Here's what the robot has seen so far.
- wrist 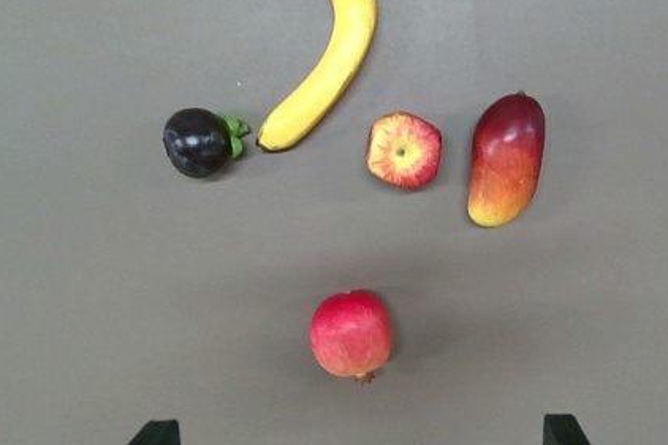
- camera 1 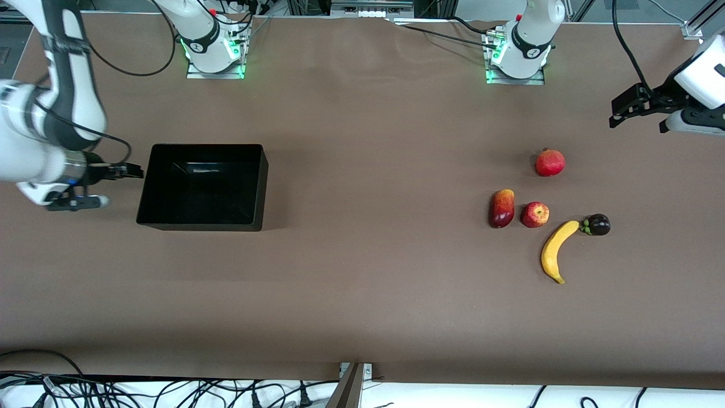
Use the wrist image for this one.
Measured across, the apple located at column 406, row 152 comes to 2.4 inches.
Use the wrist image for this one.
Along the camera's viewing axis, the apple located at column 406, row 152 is 20.5 inches out.
